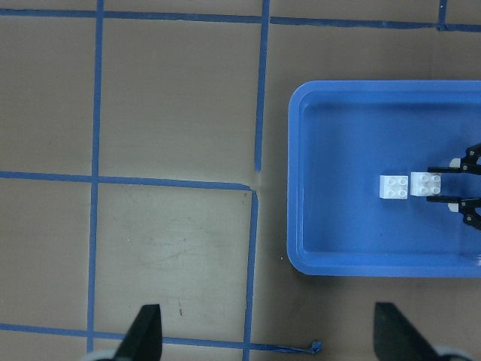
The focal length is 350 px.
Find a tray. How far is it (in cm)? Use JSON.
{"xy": [376, 267], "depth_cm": 48.1}
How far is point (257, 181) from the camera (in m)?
0.511
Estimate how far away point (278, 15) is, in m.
0.496
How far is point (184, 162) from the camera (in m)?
0.515
